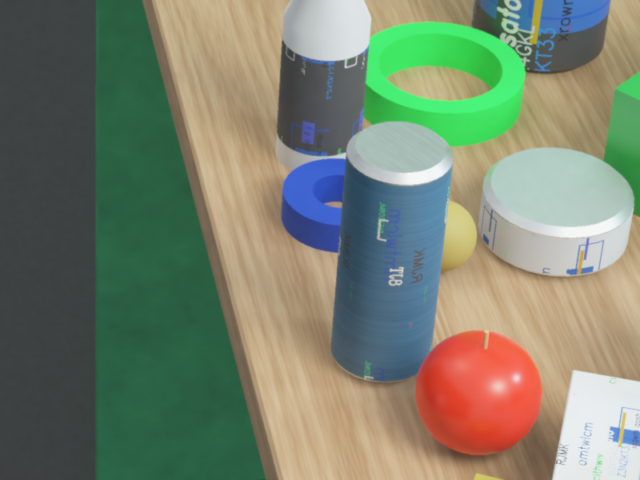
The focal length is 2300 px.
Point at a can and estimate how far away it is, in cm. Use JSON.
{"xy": [390, 250], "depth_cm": 113.7}
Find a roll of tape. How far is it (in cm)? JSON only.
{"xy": [451, 54], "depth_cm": 143.8}
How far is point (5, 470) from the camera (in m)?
2.042
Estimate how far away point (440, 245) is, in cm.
115.3
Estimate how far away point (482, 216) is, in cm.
129.0
